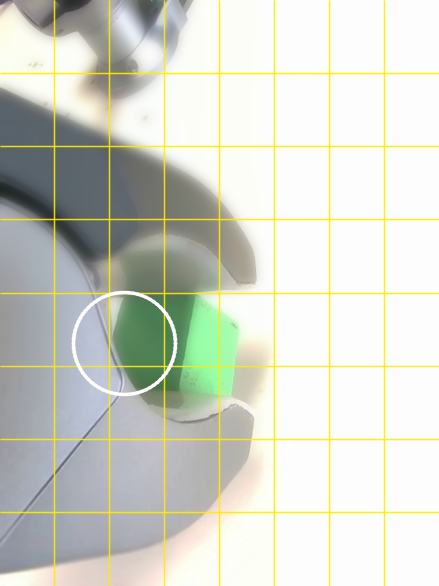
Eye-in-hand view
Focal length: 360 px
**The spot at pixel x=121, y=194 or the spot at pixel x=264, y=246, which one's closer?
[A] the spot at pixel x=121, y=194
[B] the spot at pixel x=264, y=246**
A

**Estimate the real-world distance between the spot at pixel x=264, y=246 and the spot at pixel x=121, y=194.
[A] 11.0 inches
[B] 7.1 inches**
B

